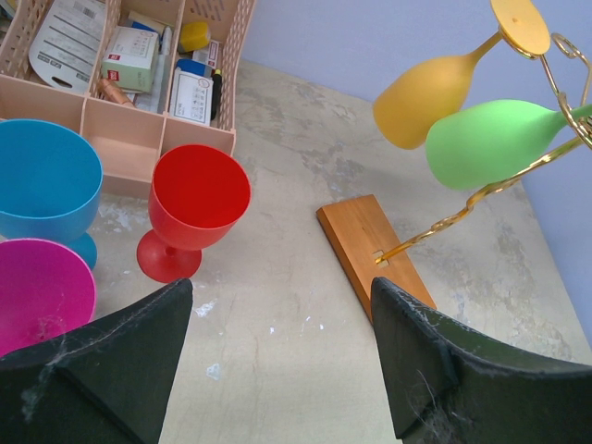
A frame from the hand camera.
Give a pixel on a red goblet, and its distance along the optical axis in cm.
(199,198), 36 cm

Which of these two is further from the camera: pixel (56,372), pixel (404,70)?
pixel (404,70)

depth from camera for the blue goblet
30 cm

